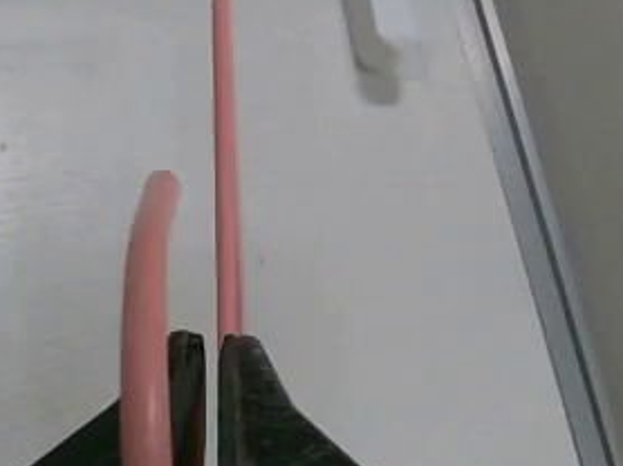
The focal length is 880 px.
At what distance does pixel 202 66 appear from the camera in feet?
1.329

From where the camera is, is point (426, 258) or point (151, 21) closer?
point (151, 21)

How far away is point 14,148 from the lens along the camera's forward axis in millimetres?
341

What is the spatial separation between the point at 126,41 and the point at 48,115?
54 millimetres

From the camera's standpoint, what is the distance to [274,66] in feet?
1.414

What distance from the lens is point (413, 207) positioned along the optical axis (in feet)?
1.532

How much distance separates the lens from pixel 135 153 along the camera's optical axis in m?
0.373

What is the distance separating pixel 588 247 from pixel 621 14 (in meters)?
0.144

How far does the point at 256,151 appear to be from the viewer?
41.3 centimetres

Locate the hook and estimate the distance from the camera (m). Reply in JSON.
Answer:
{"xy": [227, 153], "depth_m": 0.396}

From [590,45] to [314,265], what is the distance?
0.260 metres

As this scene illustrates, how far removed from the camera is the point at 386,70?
0.458 metres

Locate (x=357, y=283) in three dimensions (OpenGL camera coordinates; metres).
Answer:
(0.022, -0.025, -0.432)

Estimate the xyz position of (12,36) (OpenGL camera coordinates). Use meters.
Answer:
(-0.122, 0.080, -0.351)

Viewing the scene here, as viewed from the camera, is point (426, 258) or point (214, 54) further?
point (426, 258)

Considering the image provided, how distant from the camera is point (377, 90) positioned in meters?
0.470

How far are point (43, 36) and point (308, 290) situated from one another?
0.163 m

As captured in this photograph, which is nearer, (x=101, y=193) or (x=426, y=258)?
(x=101, y=193)
